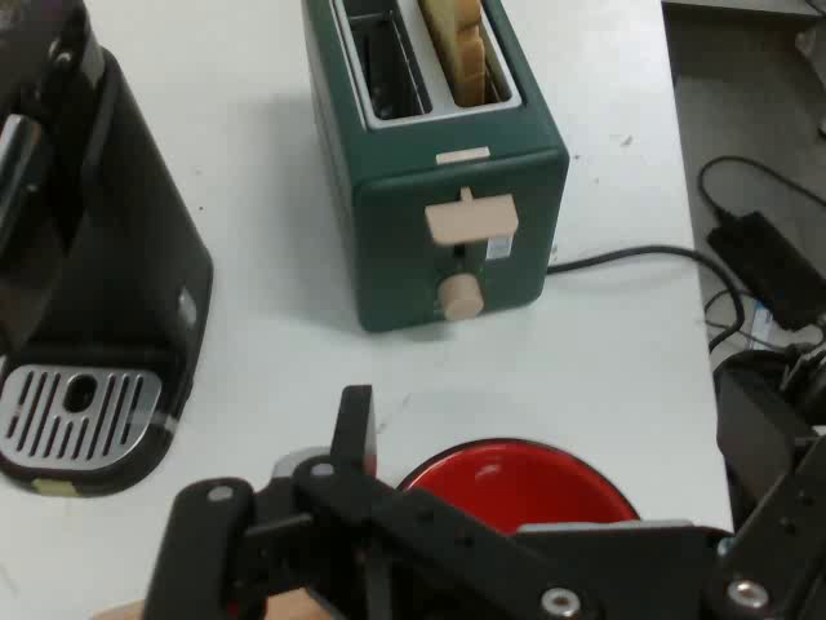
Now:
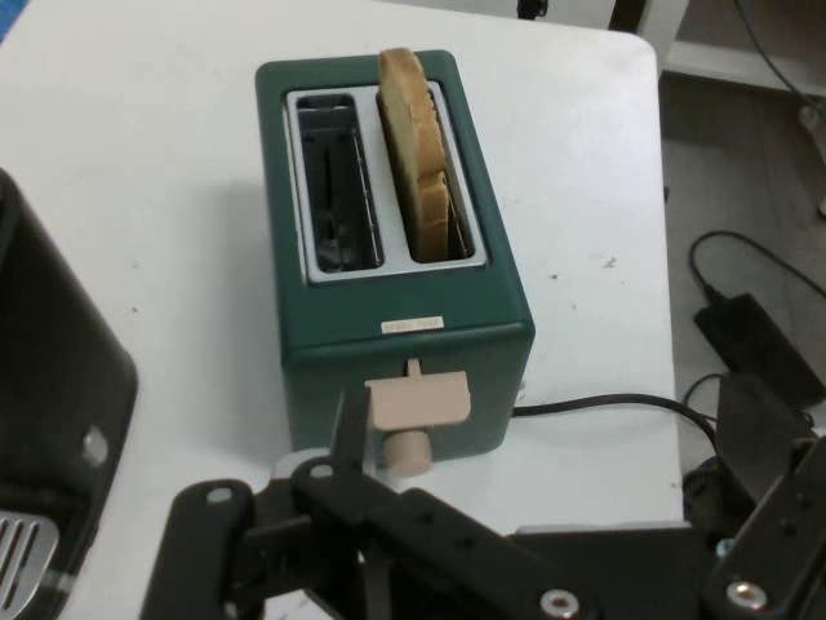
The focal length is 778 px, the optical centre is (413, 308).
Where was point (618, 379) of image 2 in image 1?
[642, 237]
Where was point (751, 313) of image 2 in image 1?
[761, 229]
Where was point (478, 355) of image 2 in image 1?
[521, 180]
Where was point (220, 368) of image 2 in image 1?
[282, 251]
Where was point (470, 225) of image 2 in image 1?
[505, 75]
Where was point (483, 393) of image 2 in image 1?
[525, 226]
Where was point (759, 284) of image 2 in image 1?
[767, 203]
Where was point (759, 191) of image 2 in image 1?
[761, 117]
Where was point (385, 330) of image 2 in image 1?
[439, 160]
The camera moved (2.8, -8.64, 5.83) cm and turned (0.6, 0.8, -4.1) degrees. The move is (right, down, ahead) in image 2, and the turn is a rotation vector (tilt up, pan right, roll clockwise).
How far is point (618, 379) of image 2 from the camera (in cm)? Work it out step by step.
Match in image 1: (642, 237)
Lens distortion: small
Without the rotation = (642, 237) rotated by (-0.6, -0.8, 4.1) degrees = (634, 262)
Disparity in y = 262 - 379 = -117 px
Pixels from centre = 262 - 308 = -46 px
Depth = (focal length * move down - pixels from centre * move ahead) / disparity = (778 * (-8.64) - (-46) * 5.83) / (-117) = (-6721.92 - (-268.18)) / (-117) = -6453.74 / (-117) = 55.2 cm
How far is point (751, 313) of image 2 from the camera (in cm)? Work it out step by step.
Match in image 1: (761, 229)
Lens distortion: small
Without the rotation = (761, 229) rotated by (-0.6, -0.8, 4.1) degrees = (752, 262)
Disparity in y = 262 - 313 = -51 px
Pixels from centre = 262 - 308 = -46 px
Depth = (focal length * move down - pixels from centre * move ahead) / disparity = (778 * (-8.64) - (-46) * 5.83) / (-51) = (-6721.92 - (-268.18)) / (-51) = -6453.74 / (-51) = 126.5 cm
